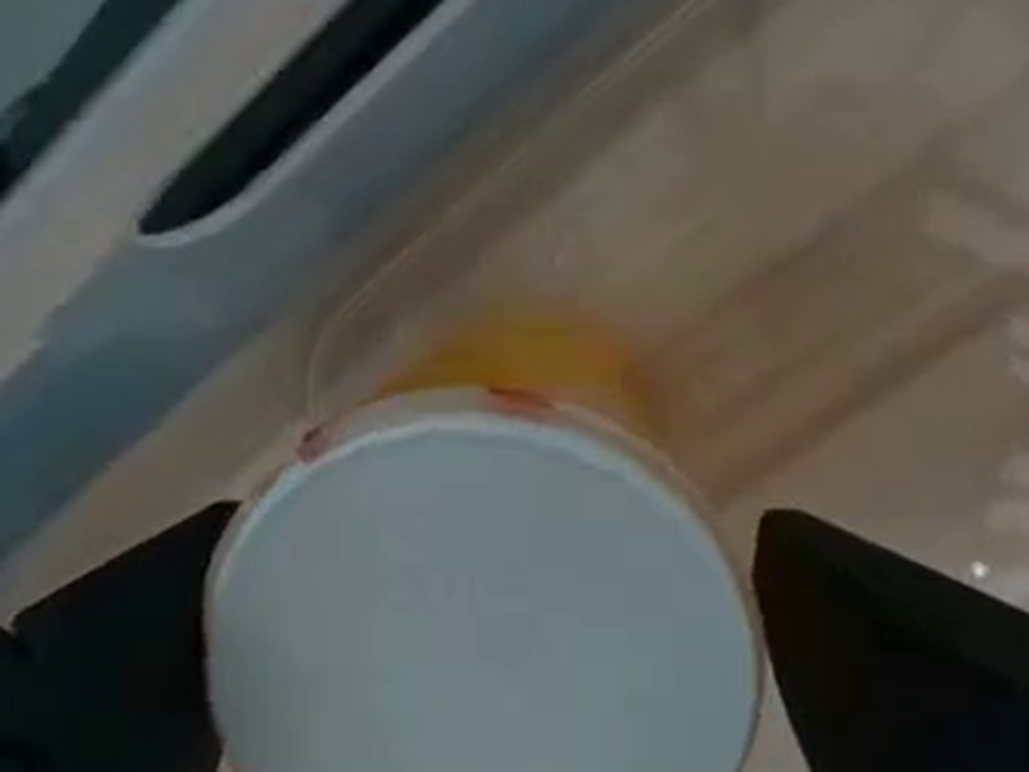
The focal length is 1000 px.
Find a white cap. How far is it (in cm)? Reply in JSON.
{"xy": [483, 640], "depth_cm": 7.5}
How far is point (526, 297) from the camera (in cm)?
14.4
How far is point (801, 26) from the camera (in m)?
0.126
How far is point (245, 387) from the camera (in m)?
0.157
